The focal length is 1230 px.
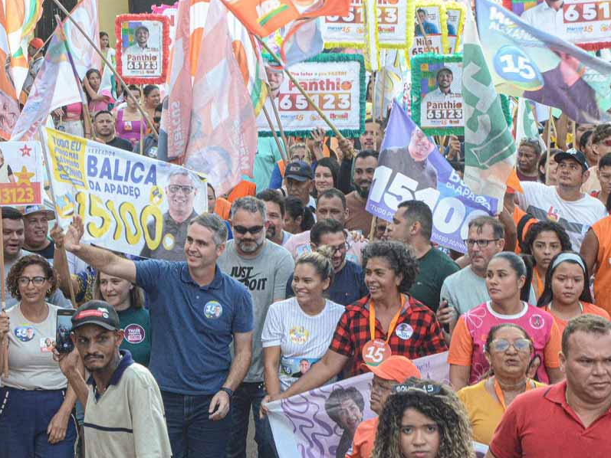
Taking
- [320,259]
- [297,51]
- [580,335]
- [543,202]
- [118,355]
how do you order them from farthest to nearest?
[297,51] → [543,202] → [320,259] → [118,355] → [580,335]

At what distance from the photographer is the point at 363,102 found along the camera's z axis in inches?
455

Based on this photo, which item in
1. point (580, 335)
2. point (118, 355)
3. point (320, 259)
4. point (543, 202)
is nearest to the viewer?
point (580, 335)

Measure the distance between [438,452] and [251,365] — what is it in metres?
3.23

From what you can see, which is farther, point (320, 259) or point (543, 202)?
point (543, 202)

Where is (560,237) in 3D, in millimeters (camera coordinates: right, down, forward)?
(1562, 54, 7520)

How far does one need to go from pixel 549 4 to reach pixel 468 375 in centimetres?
557

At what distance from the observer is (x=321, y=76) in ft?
38.1

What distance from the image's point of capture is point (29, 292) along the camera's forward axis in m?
7.39

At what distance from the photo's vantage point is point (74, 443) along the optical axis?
293 inches

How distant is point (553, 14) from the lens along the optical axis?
11153 mm

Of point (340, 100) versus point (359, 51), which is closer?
point (340, 100)

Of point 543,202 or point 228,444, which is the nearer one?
point 228,444

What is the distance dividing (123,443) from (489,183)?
12.0 feet

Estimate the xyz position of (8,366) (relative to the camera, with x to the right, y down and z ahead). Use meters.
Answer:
(-1.80, 0.83, 7.37)

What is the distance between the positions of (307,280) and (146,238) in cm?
113

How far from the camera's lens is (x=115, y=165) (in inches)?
299

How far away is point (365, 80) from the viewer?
11.6 meters

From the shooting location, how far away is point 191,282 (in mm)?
7010

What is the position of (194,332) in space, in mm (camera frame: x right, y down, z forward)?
(-636, 594, 7004)

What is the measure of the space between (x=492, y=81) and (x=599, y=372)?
14.1ft

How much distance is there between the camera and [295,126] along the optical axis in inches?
460

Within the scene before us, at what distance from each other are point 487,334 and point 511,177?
112 inches
